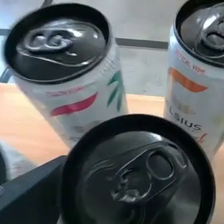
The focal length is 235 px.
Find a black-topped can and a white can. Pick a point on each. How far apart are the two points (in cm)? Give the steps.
Black-topped can: pixel (138, 182), depth ≈ 8.9 cm
White can: pixel (58, 65), depth ≈ 10.8 cm
Difference in the image plane ≈ 6.2 cm
Depth difference = 10.8 - 8.9 = 1.9 cm
Total distance = √(difference in the image plane² + depth difference²) = √(6.2² + 1.9²) = 6.5 cm
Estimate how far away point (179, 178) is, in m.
0.09
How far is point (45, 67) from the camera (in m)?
0.11
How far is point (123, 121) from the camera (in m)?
0.10
